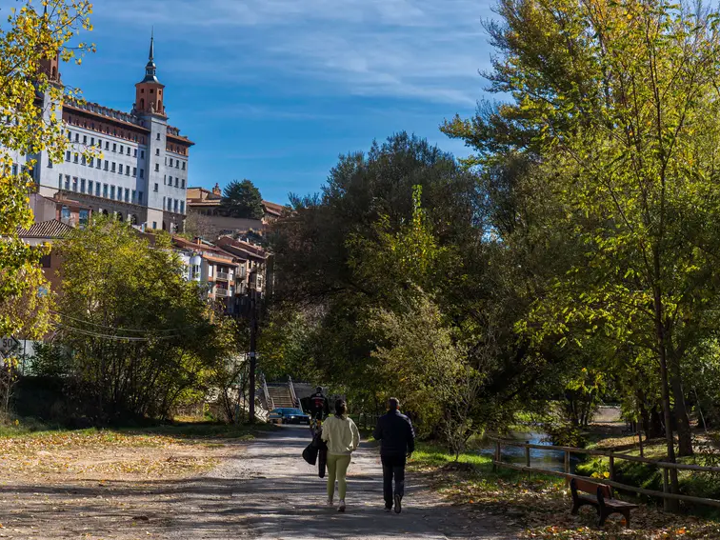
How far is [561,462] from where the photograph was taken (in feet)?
125

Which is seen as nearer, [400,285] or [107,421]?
[400,285]

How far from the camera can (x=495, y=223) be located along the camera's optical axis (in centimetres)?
3687

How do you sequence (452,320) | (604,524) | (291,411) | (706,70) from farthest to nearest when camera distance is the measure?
1. (291,411)
2. (452,320)
3. (706,70)
4. (604,524)

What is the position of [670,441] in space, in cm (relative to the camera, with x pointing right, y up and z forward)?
(523, -290, 1715)

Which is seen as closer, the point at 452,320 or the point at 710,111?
the point at 710,111

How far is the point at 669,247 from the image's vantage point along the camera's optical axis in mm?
15533

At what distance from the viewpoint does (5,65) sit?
16763 millimetres

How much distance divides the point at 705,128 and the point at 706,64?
1076mm

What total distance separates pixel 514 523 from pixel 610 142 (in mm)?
6892

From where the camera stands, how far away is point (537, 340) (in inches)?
770

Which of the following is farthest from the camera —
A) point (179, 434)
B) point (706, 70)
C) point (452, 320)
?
point (179, 434)

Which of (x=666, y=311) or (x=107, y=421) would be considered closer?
(x=666, y=311)

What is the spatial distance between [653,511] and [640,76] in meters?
7.01

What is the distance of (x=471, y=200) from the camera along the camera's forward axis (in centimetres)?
3844

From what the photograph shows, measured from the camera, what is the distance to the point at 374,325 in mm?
30657

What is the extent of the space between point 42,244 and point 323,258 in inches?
921

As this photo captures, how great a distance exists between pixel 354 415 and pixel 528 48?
43.2 meters

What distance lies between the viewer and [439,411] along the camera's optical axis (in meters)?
27.4

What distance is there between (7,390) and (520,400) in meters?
19.0

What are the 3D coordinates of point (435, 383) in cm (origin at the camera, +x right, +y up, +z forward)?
(203, -304, 2704)

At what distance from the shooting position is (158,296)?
5025 cm

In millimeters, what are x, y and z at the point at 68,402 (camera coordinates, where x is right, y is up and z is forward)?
(-13484, -6117, 45983)
